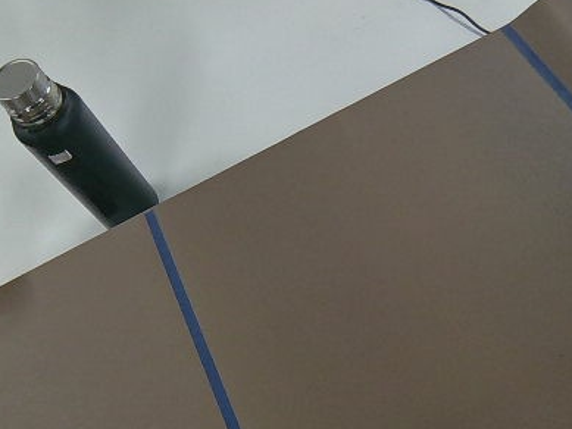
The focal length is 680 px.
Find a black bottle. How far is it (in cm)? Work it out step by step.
Pixel: (52, 119)
Opposite edges: (47, 167), (96, 117)
Size in the image = sqrt((96 - 47)^2 + (167 - 117)^2) = 70 px
Physical size: about 6.9 cm
Distance from the camera = focal length * physical size / size in the image = 680 * 6.9 / 70 = 67.0 cm
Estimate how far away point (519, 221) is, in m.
0.590
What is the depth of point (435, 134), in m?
0.645
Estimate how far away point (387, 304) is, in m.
0.581
